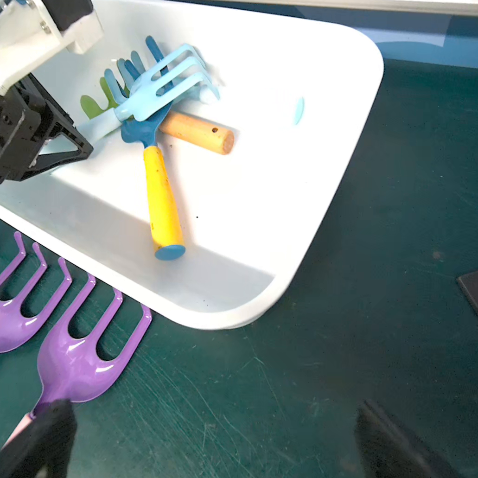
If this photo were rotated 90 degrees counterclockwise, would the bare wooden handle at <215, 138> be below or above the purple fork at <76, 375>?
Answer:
Above
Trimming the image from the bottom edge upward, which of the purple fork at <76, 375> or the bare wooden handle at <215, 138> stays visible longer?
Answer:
The bare wooden handle
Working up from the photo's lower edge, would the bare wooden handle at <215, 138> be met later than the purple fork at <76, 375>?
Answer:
Yes
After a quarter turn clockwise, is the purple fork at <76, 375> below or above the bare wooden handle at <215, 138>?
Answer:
Above
